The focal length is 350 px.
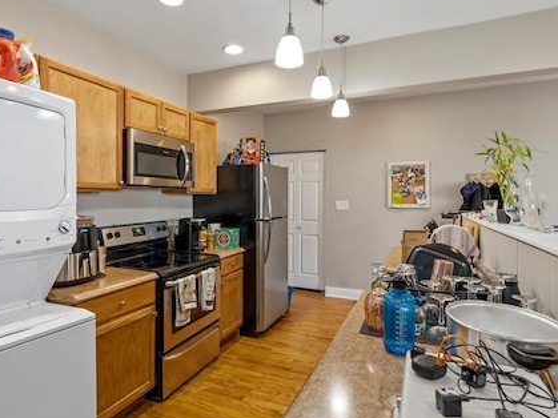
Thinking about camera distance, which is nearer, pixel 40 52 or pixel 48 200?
pixel 48 200

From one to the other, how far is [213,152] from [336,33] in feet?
5.03

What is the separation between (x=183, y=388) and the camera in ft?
8.15

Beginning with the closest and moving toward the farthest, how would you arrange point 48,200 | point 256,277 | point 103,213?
1. point 48,200
2. point 103,213
3. point 256,277

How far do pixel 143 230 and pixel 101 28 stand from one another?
1.60 metres

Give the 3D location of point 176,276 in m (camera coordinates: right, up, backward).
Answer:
(-0.70, -0.45, -2.38)

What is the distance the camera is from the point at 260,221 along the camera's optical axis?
3387 mm

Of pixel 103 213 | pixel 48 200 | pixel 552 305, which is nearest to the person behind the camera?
pixel 552 305

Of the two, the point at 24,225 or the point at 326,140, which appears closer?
the point at 24,225

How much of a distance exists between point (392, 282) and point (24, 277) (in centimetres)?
149

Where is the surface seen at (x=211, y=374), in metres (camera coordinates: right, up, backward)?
(-0.52, -1.25, -2.68)

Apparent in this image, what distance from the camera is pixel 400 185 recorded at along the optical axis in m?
4.43

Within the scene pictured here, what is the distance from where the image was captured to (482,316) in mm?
1130

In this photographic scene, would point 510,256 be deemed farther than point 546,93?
No

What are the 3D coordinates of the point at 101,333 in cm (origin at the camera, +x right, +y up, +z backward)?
(-95, -66, -186)

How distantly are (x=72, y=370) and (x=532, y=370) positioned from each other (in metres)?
1.58

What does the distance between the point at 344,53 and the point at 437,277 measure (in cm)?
207

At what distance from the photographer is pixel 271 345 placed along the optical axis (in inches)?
128

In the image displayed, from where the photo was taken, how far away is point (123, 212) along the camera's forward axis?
2818mm

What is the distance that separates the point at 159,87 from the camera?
3.18 m

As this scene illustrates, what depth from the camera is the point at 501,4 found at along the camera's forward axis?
7.63 feet

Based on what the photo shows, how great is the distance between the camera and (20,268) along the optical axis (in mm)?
1412

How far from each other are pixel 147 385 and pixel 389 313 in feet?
5.81
